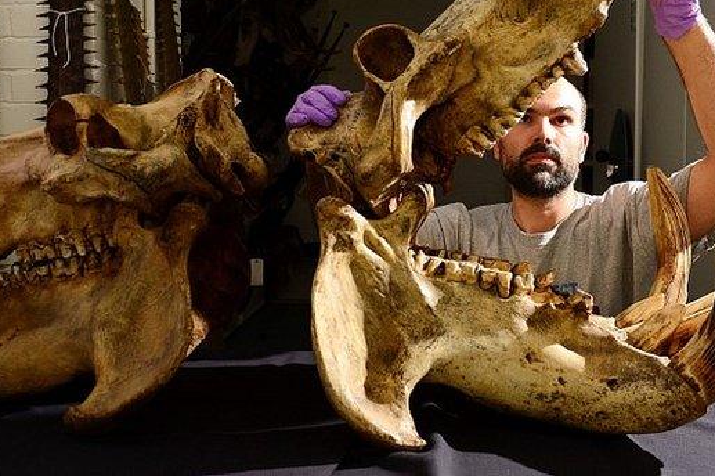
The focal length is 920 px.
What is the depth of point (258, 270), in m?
4.770
